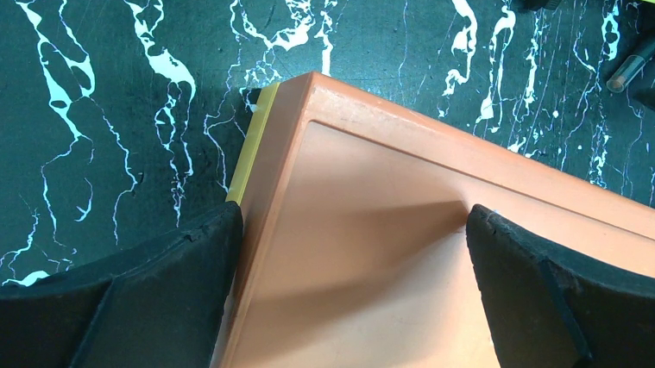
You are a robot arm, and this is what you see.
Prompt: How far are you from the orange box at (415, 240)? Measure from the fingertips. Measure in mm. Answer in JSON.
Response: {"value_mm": 27}

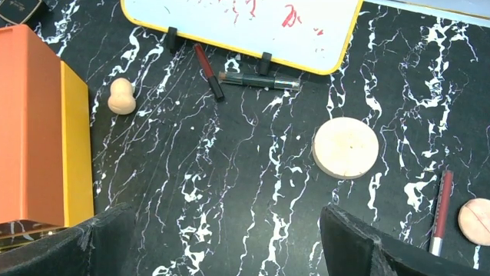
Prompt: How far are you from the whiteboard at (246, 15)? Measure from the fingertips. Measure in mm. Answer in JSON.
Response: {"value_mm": 391}

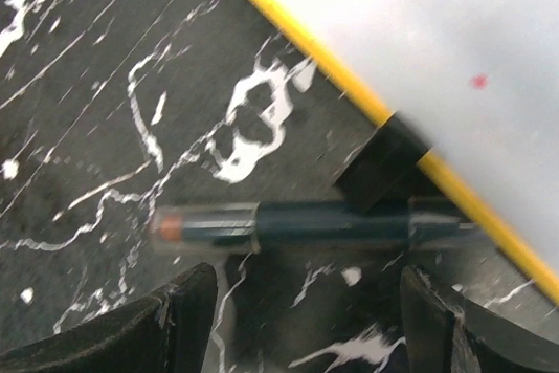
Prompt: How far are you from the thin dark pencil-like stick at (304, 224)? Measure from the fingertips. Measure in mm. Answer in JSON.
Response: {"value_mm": 17}

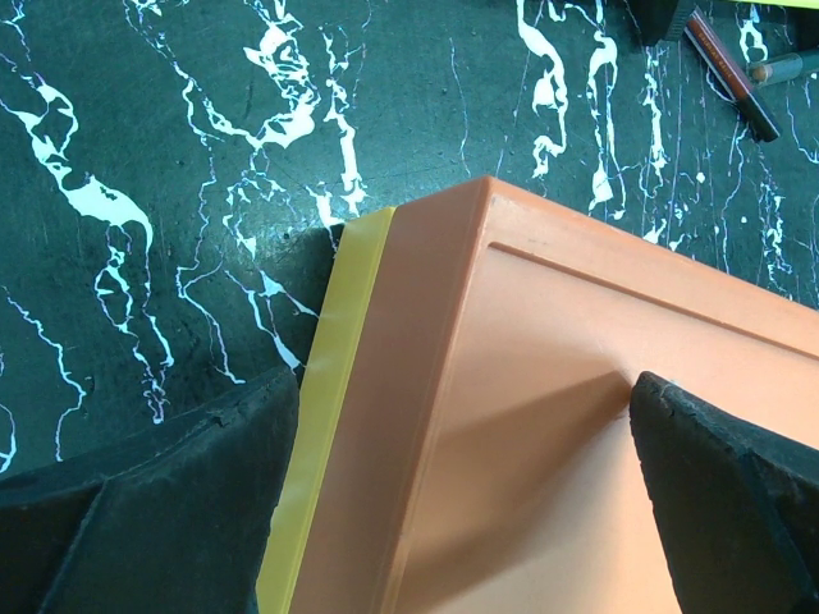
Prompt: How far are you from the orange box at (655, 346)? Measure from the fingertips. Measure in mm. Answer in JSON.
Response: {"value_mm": 54}

